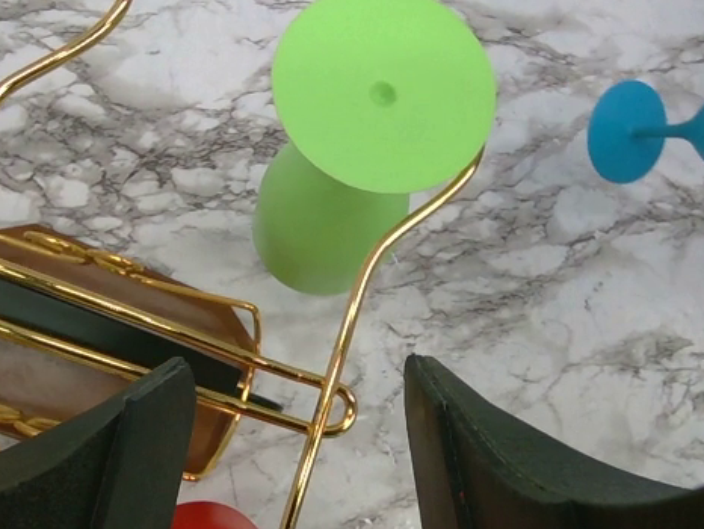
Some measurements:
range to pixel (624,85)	43.5 centimeters.
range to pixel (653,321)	53.1 centimeters.
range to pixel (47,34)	44.4 centimeters.
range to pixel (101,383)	38.3 centimeters.
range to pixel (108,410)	10.2 centimeters.
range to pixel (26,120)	42.7 centimeters.
